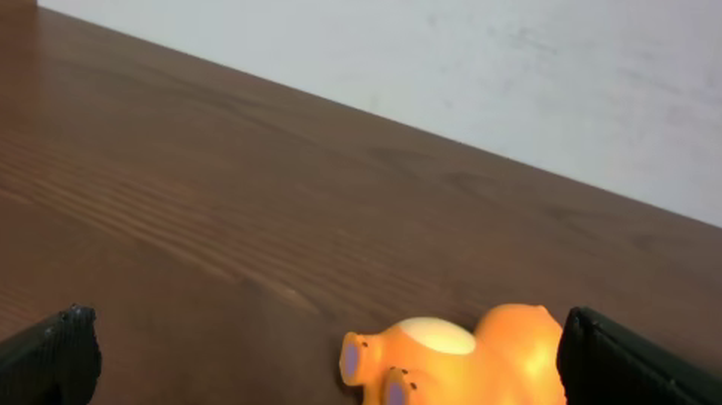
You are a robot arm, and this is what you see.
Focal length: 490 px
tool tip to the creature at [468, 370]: 15.7 centimetres
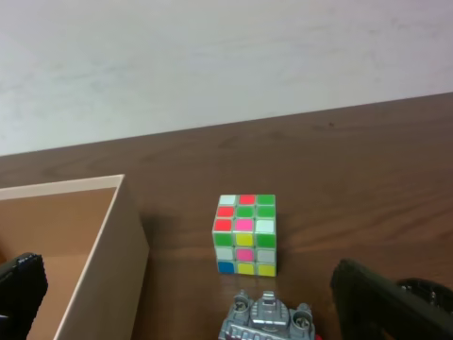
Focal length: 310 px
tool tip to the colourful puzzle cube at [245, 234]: 17.9 centimetres
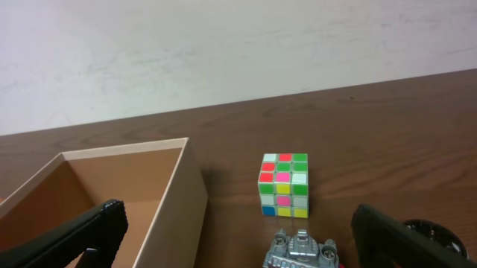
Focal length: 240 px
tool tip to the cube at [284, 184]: 17.9 centimetres
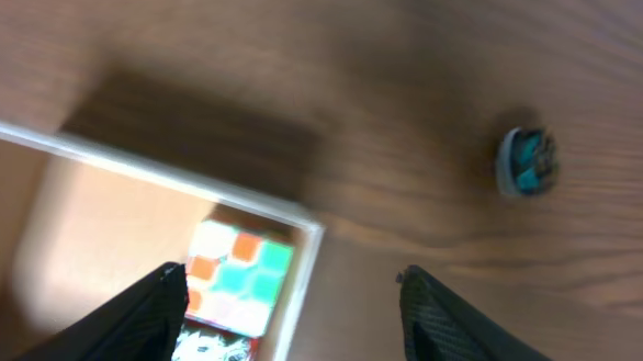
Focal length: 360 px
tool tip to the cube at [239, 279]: 12.6 centimetres
